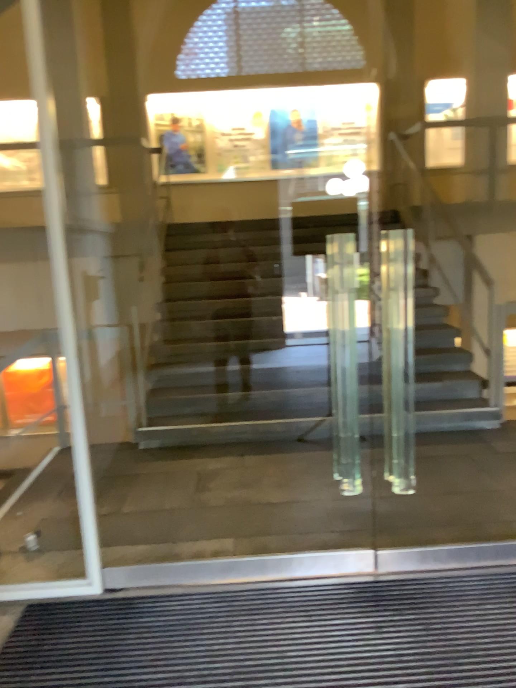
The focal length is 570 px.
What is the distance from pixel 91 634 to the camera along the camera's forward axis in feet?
7.45

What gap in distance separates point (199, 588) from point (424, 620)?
962 millimetres

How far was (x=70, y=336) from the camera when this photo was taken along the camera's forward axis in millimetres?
2346

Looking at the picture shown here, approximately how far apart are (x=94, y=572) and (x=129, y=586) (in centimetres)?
17

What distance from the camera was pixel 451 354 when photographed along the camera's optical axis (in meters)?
4.79

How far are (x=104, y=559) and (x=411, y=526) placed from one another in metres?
1.55

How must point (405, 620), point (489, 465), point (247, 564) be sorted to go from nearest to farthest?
point (405, 620) < point (247, 564) < point (489, 465)

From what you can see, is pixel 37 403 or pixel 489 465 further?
pixel 37 403

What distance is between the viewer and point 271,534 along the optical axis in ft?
9.59

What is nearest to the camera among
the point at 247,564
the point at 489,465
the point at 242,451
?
the point at 247,564

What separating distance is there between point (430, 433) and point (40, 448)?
2.96 meters

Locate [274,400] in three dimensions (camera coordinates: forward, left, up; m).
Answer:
(4.64, -0.14, -0.53)

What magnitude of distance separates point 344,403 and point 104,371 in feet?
8.11

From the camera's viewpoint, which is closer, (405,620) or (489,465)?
(405,620)

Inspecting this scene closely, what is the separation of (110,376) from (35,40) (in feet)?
8.88

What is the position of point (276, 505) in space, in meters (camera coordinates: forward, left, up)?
(3.31, -0.12, -0.99)

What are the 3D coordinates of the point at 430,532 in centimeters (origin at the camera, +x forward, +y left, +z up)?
(287, -88, -99)

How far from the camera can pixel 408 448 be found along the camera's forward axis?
159 inches

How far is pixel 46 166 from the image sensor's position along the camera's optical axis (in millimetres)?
2248

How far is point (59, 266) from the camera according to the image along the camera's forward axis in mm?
2312

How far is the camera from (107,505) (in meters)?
3.36

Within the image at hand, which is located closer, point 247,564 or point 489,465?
point 247,564

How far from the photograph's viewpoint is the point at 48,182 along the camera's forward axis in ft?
7.43
